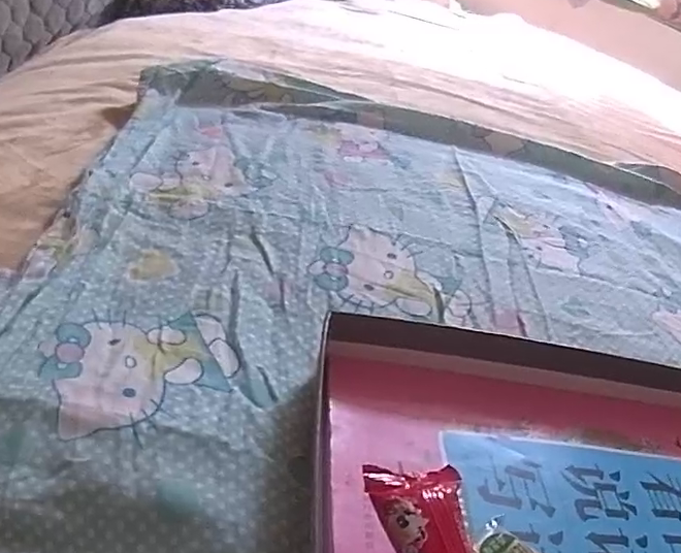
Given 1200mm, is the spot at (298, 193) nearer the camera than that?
yes

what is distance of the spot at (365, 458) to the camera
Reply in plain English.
I'd say 288mm.

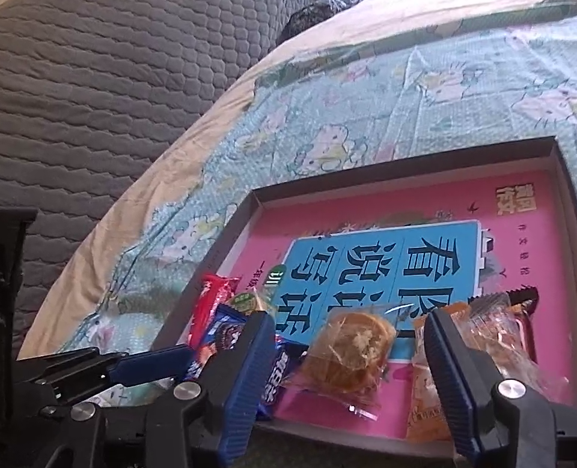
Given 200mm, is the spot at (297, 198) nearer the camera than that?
no

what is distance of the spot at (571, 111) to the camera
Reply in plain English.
I'd say 265mm.

